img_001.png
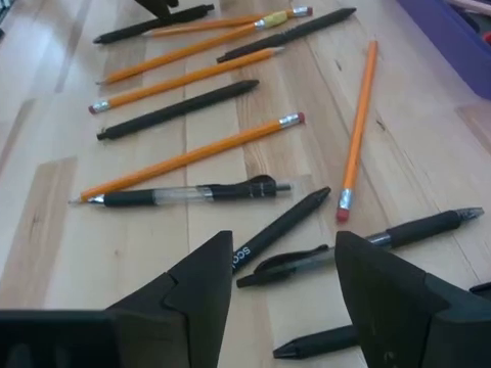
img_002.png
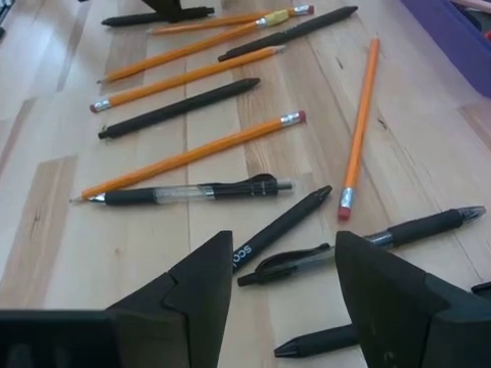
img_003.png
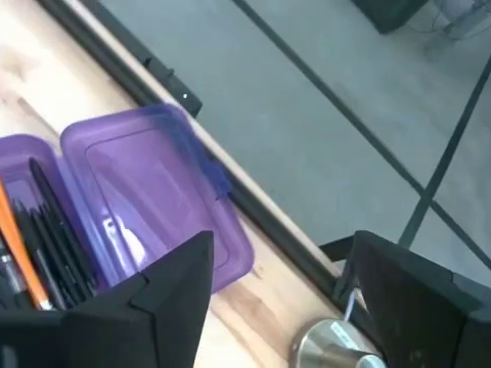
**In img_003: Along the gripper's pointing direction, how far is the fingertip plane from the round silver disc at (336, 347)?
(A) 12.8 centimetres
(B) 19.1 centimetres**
B

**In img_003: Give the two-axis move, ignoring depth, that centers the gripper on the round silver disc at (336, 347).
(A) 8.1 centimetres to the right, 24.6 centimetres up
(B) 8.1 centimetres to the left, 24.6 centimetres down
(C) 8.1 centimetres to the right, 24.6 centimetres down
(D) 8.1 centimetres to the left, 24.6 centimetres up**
C

